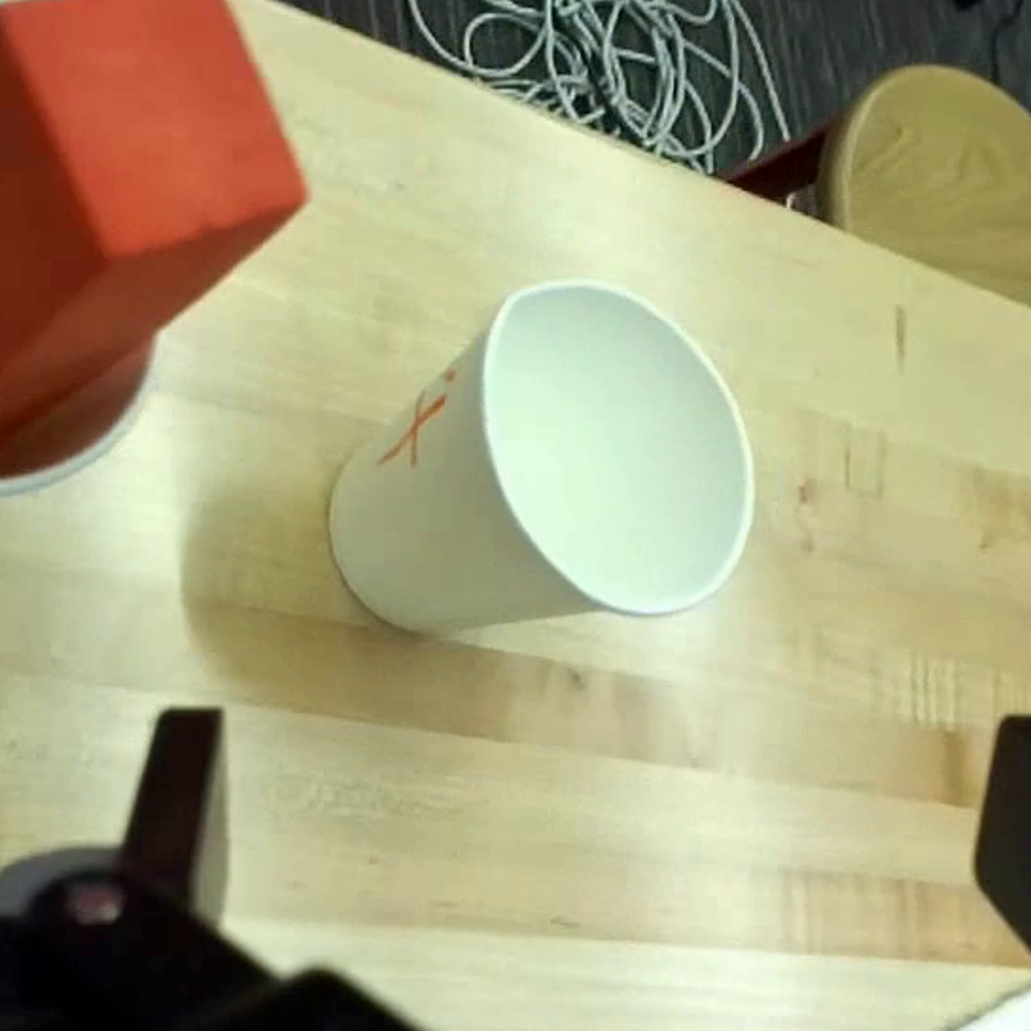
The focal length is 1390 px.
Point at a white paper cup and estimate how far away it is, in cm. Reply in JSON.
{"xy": [543, 496], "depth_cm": 31.0}
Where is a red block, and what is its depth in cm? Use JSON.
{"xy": [97, 184], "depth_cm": 18.3}
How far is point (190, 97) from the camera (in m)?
0.192
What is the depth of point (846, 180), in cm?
112.6
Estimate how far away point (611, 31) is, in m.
2.237
